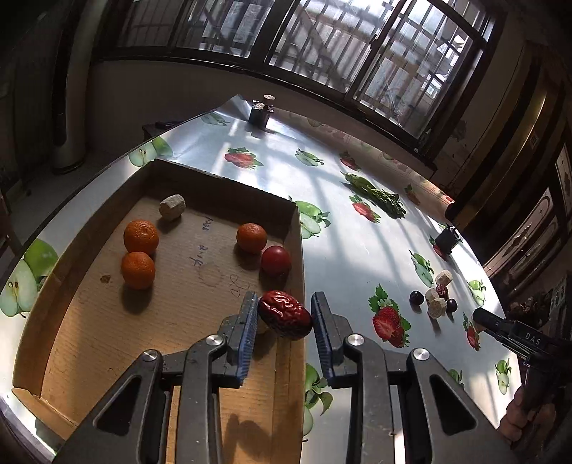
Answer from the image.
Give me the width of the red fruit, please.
0.031m, roughly.
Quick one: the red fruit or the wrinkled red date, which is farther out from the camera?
The red fruit is the farther one.
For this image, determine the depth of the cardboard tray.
About 0.228m from the camera.
